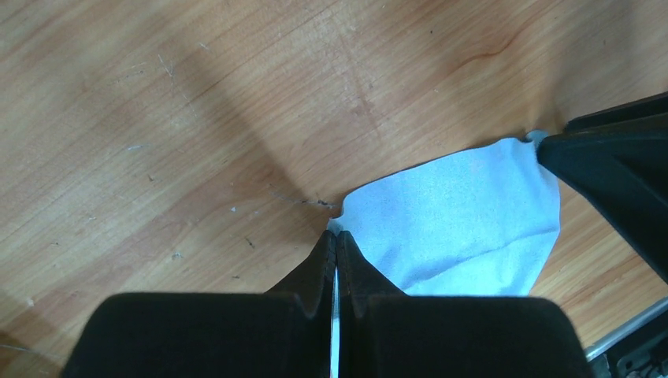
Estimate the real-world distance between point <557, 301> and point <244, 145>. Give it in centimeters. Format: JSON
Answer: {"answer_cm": 22}
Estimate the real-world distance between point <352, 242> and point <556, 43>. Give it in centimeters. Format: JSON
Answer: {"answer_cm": 12}
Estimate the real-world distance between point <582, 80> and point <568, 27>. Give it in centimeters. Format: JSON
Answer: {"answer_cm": 3}
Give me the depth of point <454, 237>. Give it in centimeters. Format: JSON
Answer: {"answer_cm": 17}
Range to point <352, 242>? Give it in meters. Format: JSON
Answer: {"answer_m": 0.12}
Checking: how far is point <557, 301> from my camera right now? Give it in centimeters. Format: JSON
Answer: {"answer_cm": 22}
